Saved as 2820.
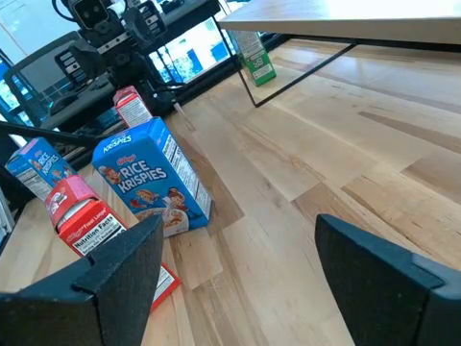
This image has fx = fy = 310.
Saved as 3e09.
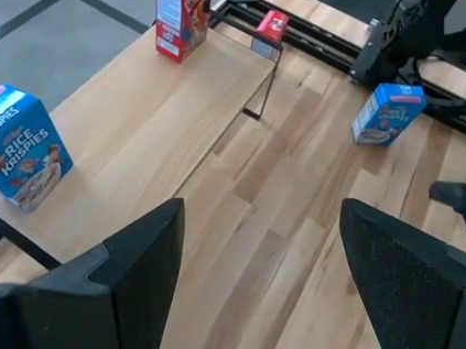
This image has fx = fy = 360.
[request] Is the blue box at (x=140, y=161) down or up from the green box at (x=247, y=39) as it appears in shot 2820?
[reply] down
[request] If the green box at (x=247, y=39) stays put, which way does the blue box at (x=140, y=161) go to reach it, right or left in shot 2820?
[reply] right
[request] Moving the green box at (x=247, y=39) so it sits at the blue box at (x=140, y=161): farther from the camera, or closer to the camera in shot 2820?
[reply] closer
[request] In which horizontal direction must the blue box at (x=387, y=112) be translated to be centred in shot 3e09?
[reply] left
